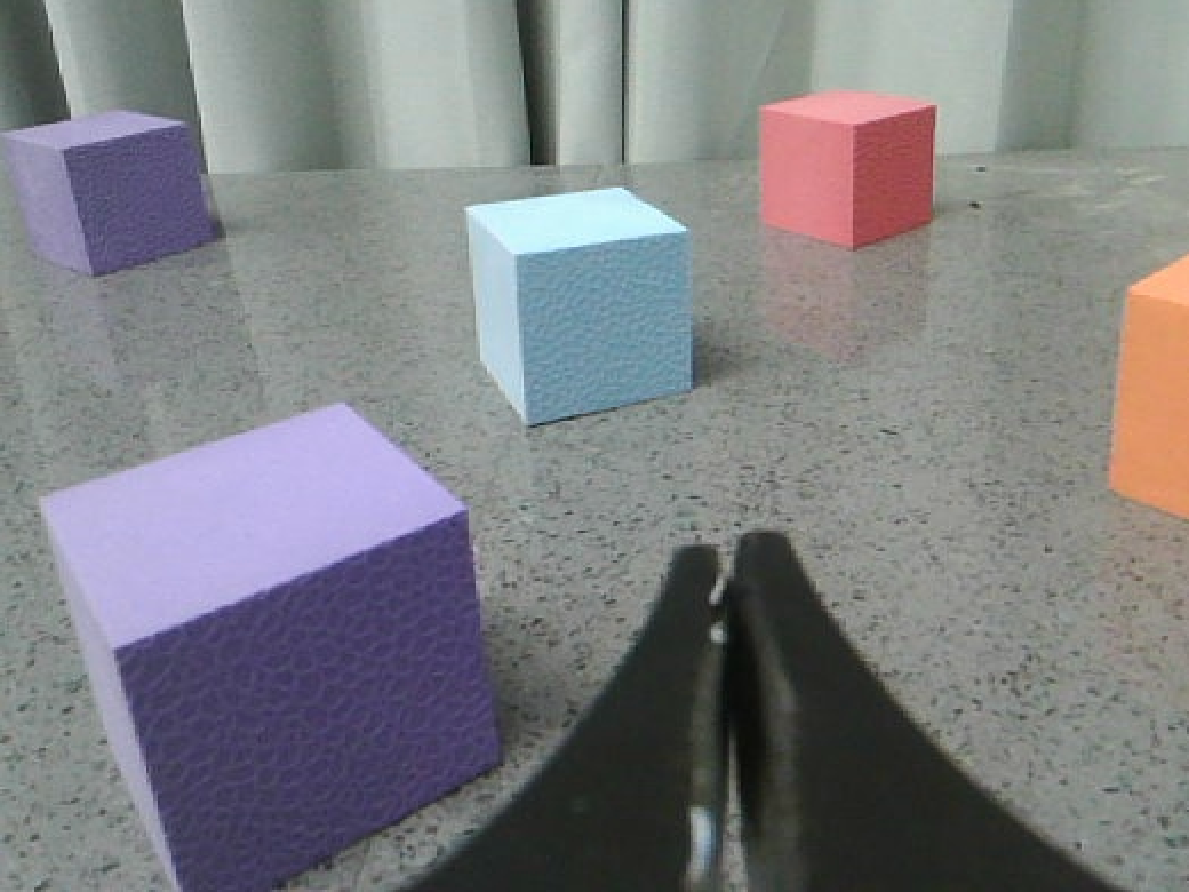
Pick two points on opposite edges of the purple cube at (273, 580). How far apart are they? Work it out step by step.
Physical size ≈ 8.2 cm
Edges: (229, 440), (355, 839)
Apparent size = √((355 − 229)² + (839 − 440)²) = 418 px
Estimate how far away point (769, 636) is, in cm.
9.1
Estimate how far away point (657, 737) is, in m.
0.077
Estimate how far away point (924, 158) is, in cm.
54.7
